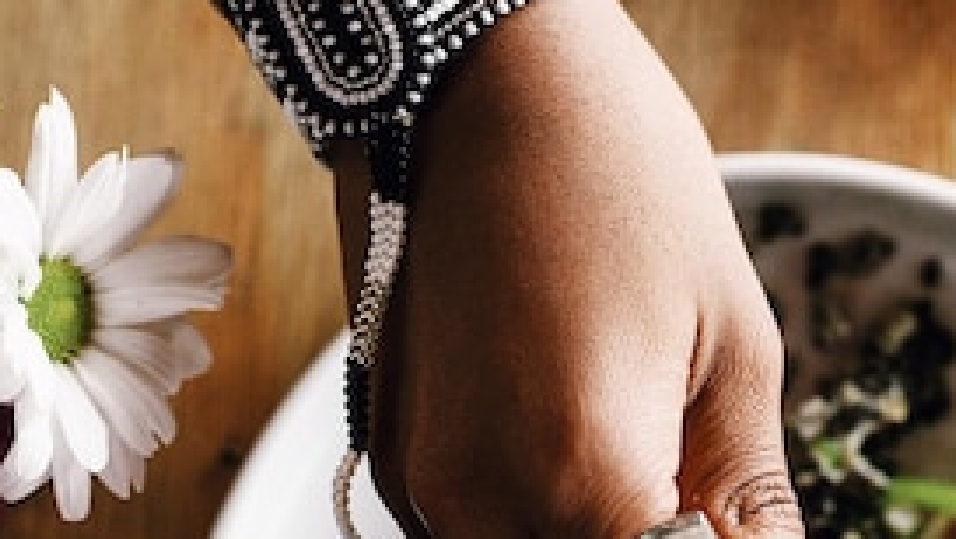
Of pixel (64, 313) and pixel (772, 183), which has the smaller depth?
Pixel (64, 313).
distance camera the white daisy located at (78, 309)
Around 56.7 cm.
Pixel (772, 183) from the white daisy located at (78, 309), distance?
Around 16.6 cm.
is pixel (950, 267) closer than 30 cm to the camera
Nope.
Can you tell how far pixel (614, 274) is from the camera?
Around 56.7 cm.
